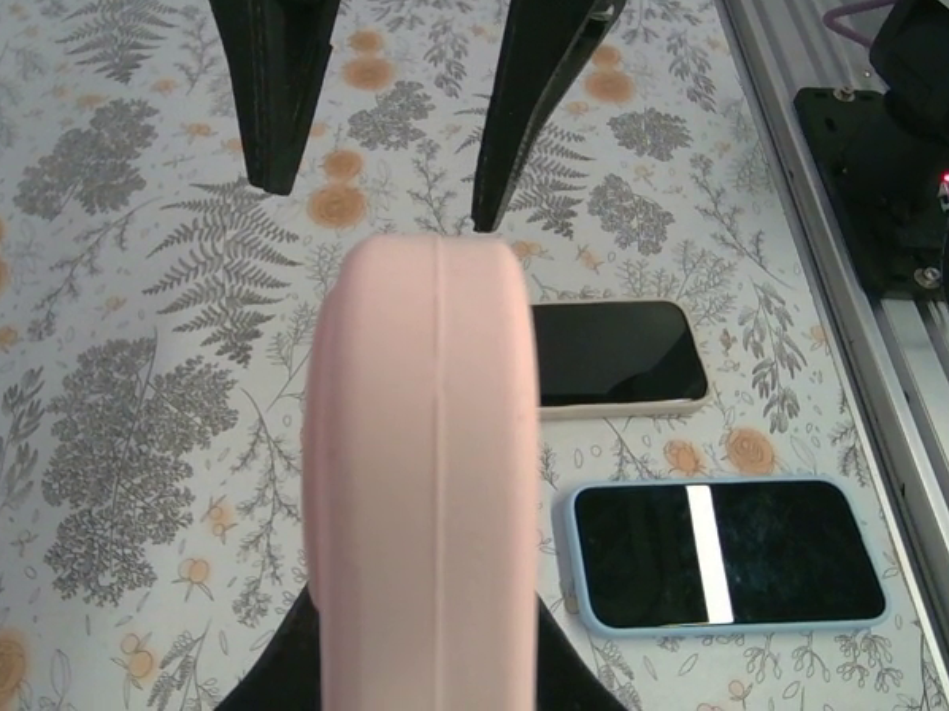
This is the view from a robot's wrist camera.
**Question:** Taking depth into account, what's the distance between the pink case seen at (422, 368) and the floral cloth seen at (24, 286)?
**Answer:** 448mm.

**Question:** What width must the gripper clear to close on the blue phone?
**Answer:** 75mm.

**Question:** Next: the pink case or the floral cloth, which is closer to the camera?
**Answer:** The pink case.

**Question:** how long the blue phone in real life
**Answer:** 152mm.

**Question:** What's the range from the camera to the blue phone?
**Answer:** 343mm.

